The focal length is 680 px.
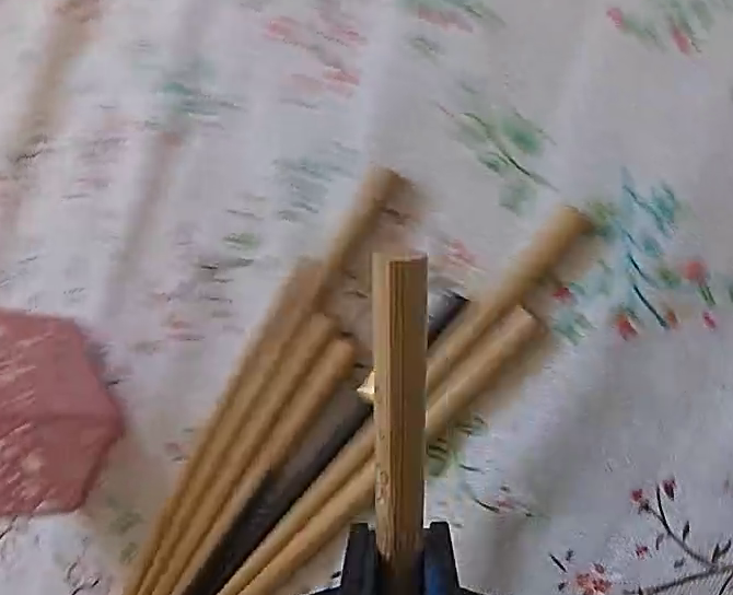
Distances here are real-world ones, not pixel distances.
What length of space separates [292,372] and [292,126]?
89 millimetres

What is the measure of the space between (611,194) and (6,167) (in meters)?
0.355

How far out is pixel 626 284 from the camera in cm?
16.3

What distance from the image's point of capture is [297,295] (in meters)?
0.223

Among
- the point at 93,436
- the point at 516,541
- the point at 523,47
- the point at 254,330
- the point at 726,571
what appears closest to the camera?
the point at 726,571

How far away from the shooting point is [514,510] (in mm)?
171

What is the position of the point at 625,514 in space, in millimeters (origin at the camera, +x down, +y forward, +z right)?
(53, 154, 65)

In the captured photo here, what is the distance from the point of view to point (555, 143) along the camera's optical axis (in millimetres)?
180

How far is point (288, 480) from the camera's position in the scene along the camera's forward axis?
0.216 m

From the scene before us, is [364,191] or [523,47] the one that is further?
[364,191]

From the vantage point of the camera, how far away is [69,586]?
11.56 inches

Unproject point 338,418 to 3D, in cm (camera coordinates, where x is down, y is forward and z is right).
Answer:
(3.8, 20.8, -0.9)

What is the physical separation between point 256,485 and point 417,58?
5.94 inches

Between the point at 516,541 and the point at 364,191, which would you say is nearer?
the point at 516,541

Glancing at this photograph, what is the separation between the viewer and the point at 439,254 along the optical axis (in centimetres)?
19.8

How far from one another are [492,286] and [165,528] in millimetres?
159

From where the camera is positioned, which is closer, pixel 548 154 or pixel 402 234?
pixel 548 154

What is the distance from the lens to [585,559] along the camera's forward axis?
0.157 m

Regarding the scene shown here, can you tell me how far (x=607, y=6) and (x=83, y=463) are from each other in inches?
10.60

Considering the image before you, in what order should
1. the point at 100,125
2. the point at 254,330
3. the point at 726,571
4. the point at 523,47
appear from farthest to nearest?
1. the point at 100,125
2. the point at 254,330
3. the point at 523,47
4. the point at 726,571

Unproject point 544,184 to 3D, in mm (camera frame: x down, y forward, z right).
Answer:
(-32, 180, 48)

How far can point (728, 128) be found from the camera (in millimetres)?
151
